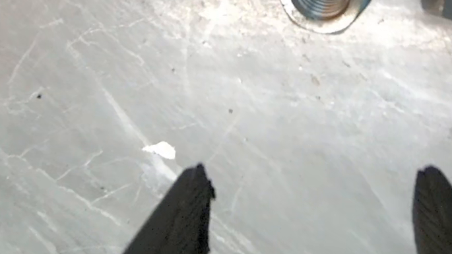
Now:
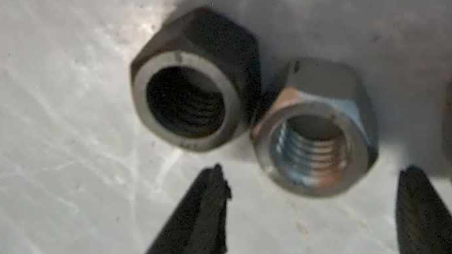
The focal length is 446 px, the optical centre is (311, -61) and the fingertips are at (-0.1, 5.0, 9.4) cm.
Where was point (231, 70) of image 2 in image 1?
out of view
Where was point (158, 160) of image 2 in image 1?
[206, 19]
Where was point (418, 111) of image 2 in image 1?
out of view
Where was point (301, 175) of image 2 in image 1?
[311, 10]
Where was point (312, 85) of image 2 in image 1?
out of view
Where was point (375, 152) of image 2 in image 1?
[370, 0]
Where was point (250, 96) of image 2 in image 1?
out of view
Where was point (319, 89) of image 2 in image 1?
out of view
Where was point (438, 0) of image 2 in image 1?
out of view
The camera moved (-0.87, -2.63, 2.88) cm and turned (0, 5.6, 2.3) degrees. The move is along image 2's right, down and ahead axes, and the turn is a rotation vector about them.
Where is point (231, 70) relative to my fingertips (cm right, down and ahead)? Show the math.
Match in image 1: out of view, so can't triangulate
Estimated depth ≈ 8.6 cm
Right of the camera = (x - centre x) · depth / focal length = (231 - 311) · 8.6 / 446 = -1.5 cm
Down from the camera = (y - centre y) · depth / focal length = (70 - (-61)) · 8.6 / 446 = 2.5 cm
Offset = (right, down, depth) - fingertips = (-1.5, 2.5, 8.6) - (-0.1, 5.0, 9.4) = (-1.4, -2.5, -0.8) cm
Between the fingers? no
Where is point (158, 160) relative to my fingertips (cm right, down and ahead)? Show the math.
Match in image 1: (206, 19)
Lens distortion: small
Corrected for the turn = (206, 19) rotated by (0, -5.6, -2.3) degrees = (162, 26)
Shift in y = 26 - 160 = -134 px
Pixels from centre = 26 - (-61) = 87 px
Depth = (focal length · move down - pixels from centre · move ahead) / shift = (446 · (-2.63) - 87 · 2.88) / (-134) = (-1172.98 - 250.56) / (-134) = -1423.54 / (-134) = 10.6 cm
Right of the camera ≈ -3.6 cm
Down from the camera ≈ 4.9 cm
Offset = (right, down, depth) - fingertips = (-3.6, 4.9, 10.6) - (-0.1, 5.0, 9.4) = (-3.5, -0.1, 1.2) cm
Between the fingers? maybe
